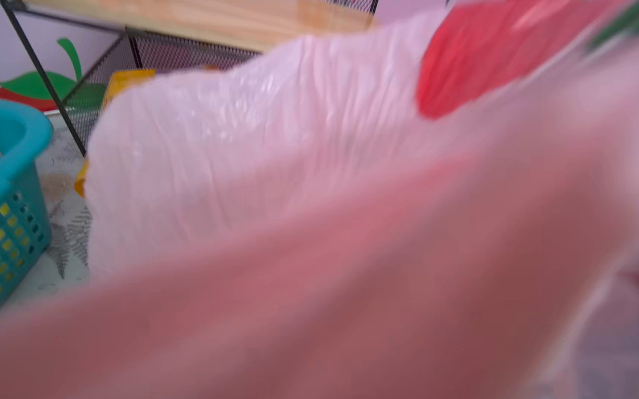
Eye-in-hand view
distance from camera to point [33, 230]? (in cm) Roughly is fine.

20

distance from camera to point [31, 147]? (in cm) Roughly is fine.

16

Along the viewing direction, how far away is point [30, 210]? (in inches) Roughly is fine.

7

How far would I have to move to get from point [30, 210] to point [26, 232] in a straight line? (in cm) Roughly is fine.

2

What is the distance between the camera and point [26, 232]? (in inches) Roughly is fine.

7

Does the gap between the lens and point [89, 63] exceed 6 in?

Yes.

